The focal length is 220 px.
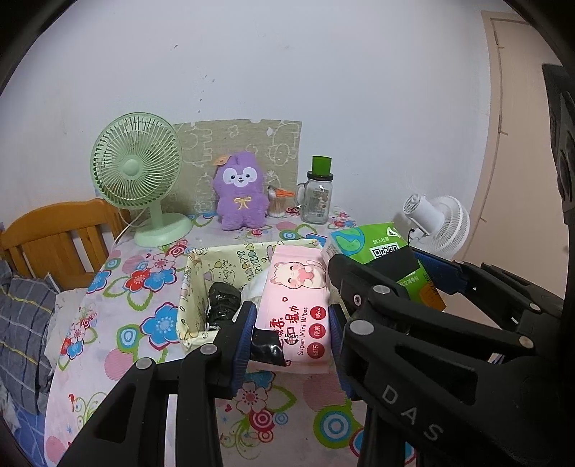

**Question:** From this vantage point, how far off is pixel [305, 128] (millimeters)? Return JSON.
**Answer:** {"estimate_mm": 599}

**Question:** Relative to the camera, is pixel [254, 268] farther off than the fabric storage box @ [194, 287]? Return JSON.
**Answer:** {"estimate": true}

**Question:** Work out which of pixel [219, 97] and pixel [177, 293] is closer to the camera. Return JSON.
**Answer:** {"estimate": "pixel [177, 293]"}

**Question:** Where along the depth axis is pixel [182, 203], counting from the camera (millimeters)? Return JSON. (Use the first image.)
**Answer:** {"estimate_mm": 617}

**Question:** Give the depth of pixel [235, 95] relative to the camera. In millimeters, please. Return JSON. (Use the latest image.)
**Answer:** {"estimate_mm": 494}

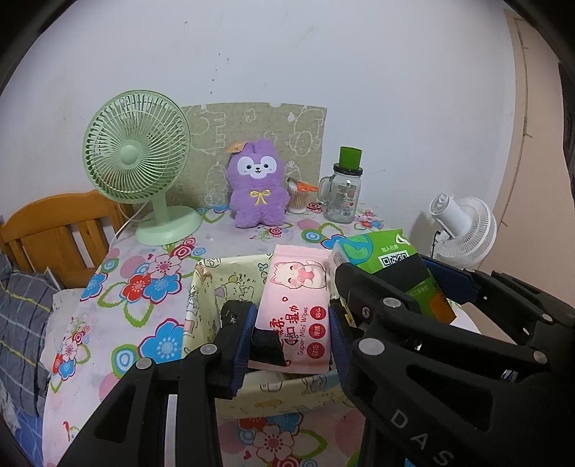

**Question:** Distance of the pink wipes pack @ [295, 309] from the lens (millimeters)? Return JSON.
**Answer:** {"estimate_mm": 115}

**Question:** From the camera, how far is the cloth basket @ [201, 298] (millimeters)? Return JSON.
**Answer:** {"estimate_mm": 211}

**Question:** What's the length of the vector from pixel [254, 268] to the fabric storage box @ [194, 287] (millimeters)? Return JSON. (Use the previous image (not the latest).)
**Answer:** {"estimate_mm": 101}

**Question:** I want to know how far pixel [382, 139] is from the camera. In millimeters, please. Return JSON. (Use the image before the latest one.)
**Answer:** {"estimate_mm": 670}

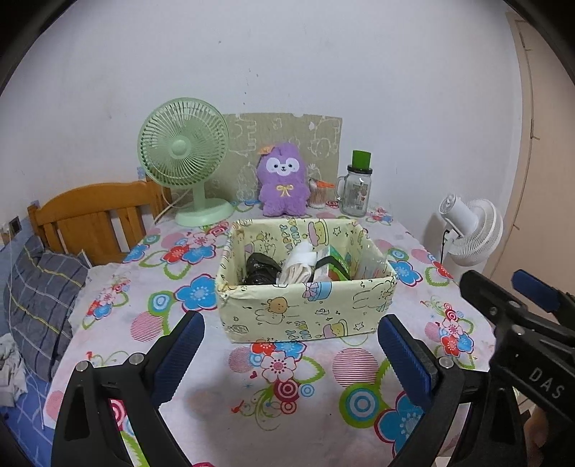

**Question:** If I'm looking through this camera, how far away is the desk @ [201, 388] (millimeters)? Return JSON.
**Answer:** {"estimate_mm": 197}

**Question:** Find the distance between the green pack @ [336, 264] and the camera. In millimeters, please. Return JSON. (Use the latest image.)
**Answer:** {"estimate_mm": 272}

